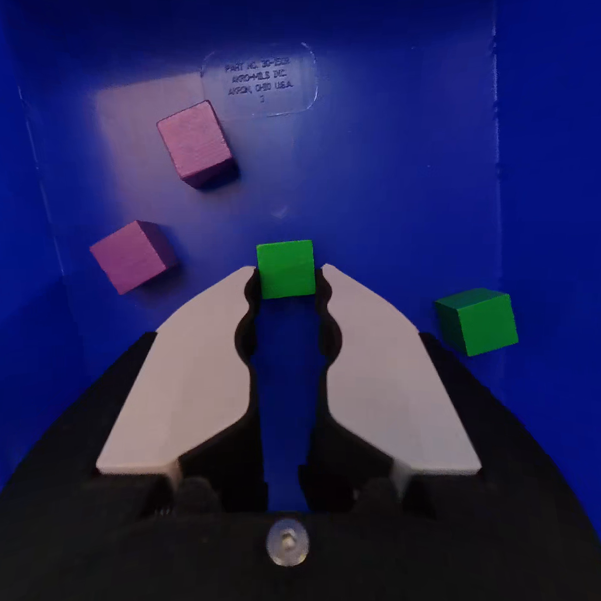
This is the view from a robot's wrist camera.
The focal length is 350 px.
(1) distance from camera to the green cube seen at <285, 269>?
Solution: About 12.9 cm
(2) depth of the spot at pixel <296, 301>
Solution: About 15.3 cm
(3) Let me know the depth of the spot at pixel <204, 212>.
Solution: About 14.4 cm
